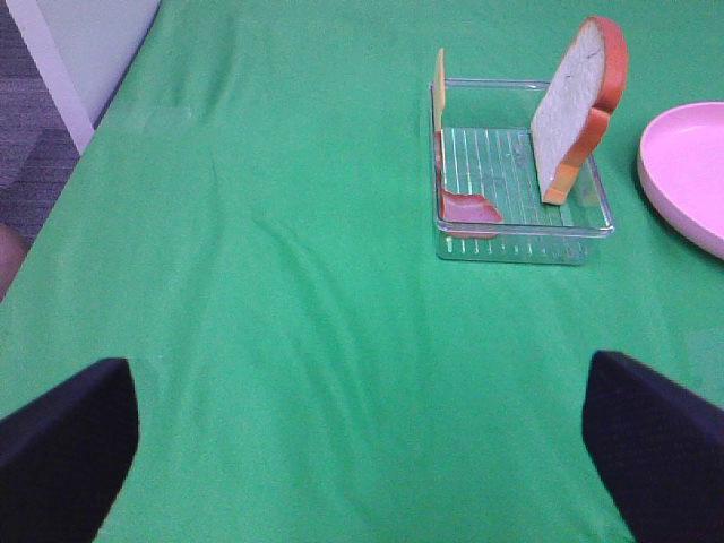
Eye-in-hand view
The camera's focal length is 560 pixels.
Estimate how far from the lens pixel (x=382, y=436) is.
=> 36.5 centimetres.
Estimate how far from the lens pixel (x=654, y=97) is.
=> 60.7 centimetres.
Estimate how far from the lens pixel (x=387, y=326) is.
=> 41.7 centimetres.
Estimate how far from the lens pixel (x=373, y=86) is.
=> 61.5 centimetres.
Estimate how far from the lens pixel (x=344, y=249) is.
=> 46.5 centimetres.
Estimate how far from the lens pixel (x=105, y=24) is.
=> 57.5 centimetres.
